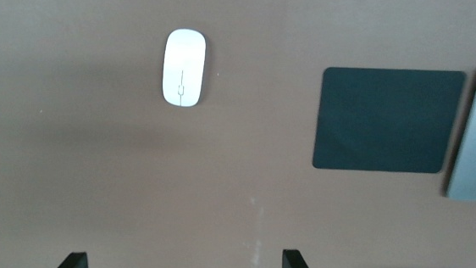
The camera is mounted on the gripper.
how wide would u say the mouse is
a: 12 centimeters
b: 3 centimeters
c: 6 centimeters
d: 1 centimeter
c

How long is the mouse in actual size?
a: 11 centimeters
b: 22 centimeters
a

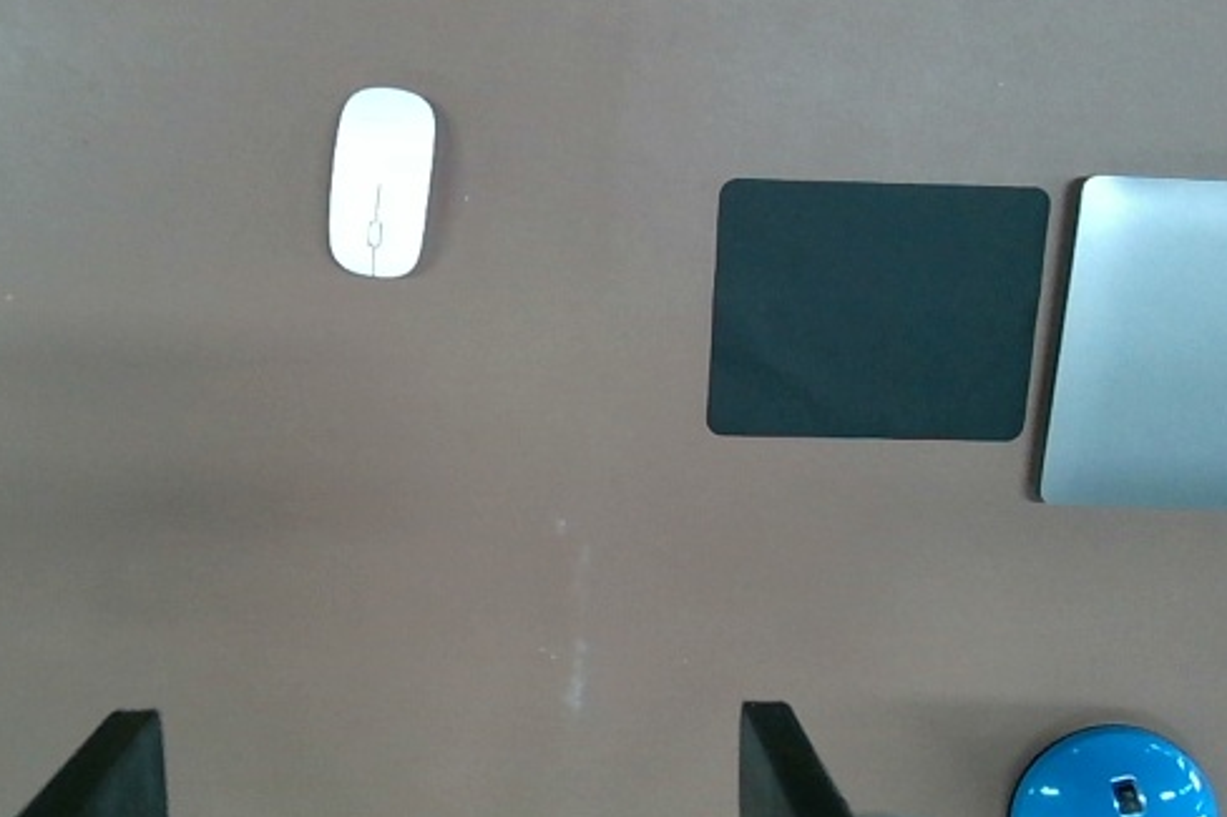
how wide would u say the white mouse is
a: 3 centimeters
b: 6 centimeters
b

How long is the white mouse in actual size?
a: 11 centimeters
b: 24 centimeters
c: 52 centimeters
a

